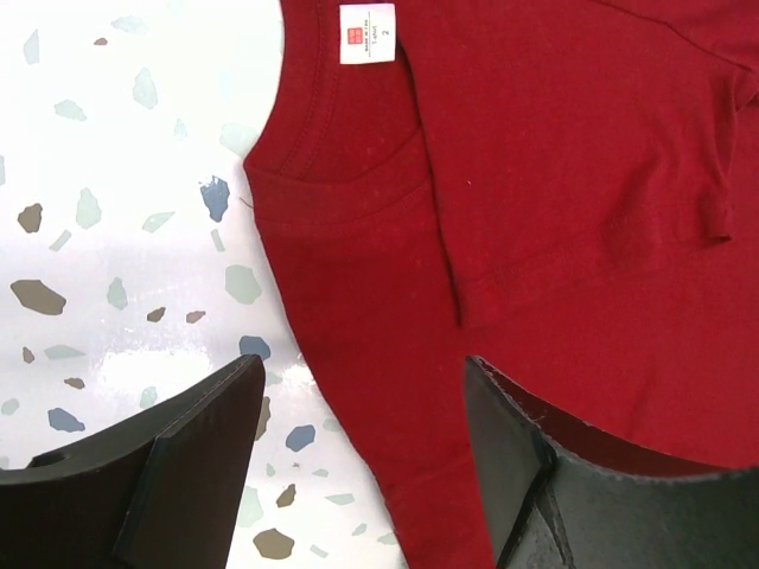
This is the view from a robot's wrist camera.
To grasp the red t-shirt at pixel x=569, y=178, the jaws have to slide right.
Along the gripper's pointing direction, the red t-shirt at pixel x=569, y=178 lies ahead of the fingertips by 13cm.
